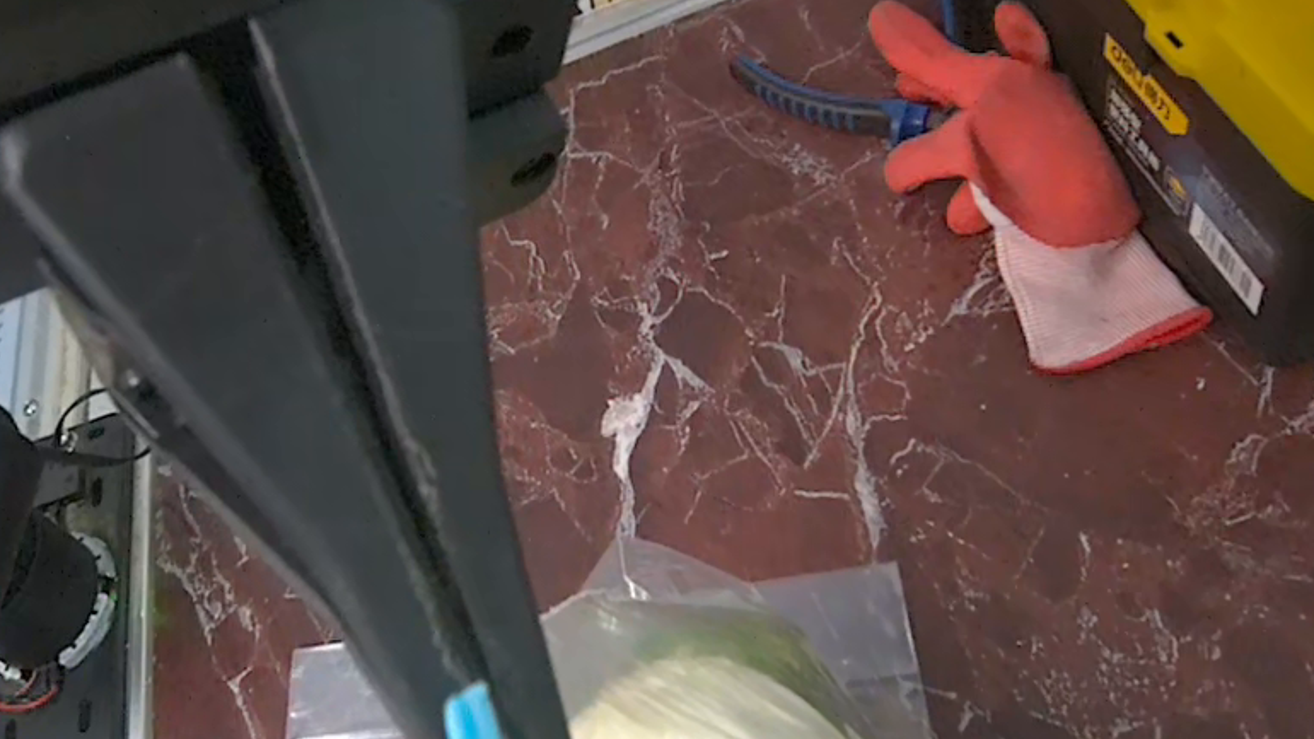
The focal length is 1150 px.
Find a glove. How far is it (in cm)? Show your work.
Pixel: (1050, 195)
Endpoints: (909, 9), (1115, 359)
Span in the image = √((1115 - 909)² + (359 - 9)²) = 406 px
Real span ≈ 18.5 cm
Distance = focal length · real span / span in the image = 1150 · 18.5 / 406 = 52.4 cm
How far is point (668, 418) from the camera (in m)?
0.533
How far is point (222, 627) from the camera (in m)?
0.554
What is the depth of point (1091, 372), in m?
0.479
